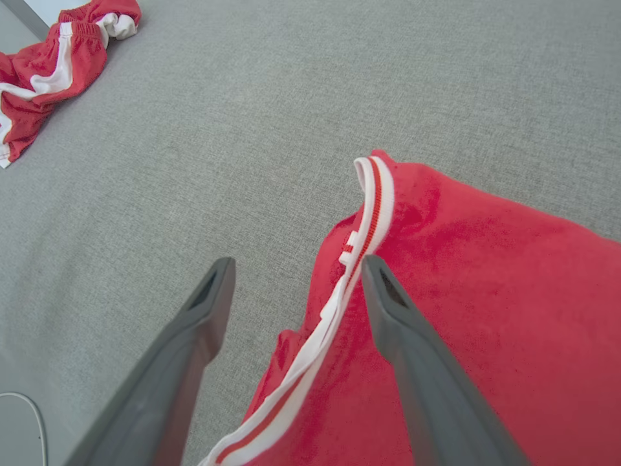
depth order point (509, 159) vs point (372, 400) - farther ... point (509, 159)
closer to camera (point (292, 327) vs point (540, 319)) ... point (540, 319)
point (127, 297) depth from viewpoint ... 8.4 inches
